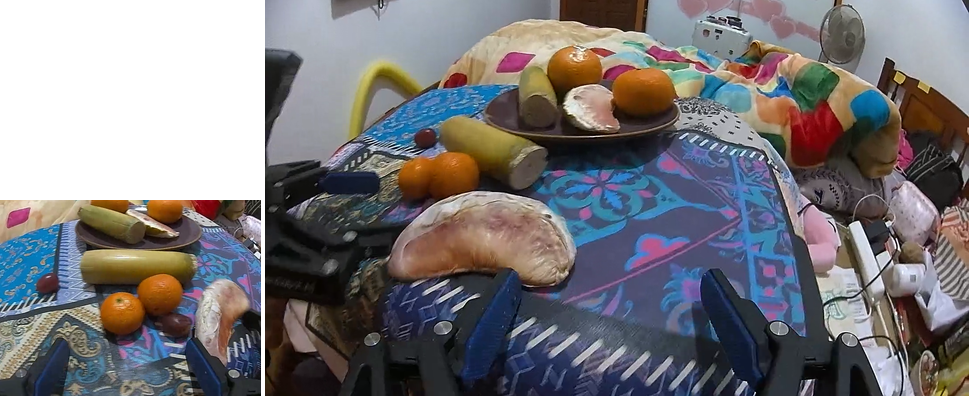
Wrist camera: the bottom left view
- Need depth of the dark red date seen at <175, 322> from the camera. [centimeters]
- 12.0 centimeters
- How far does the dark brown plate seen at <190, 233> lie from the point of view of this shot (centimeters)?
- 22.4 centimeters
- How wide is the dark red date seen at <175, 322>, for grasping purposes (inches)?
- 0.7 inches
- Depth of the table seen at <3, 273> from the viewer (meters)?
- 0.183 meters
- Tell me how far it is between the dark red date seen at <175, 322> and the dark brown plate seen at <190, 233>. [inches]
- 6.6 inches
